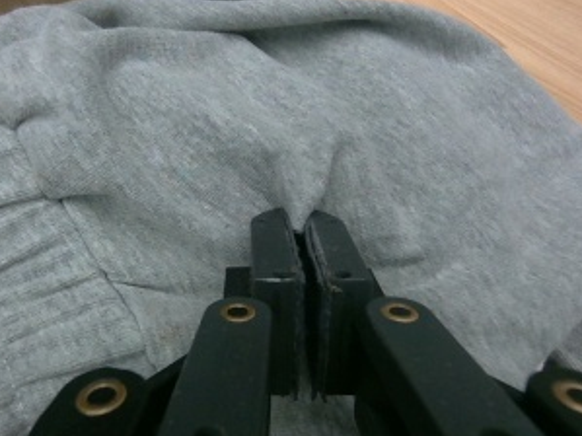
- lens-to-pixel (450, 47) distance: 6.9 in
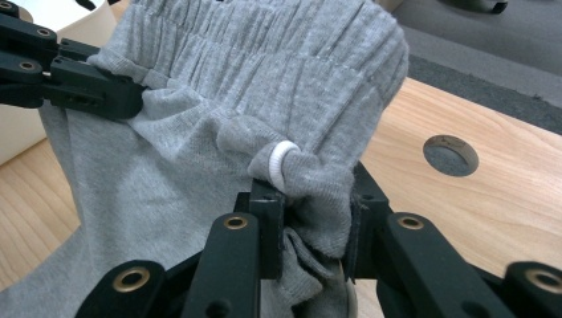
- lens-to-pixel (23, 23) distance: 5.5 in
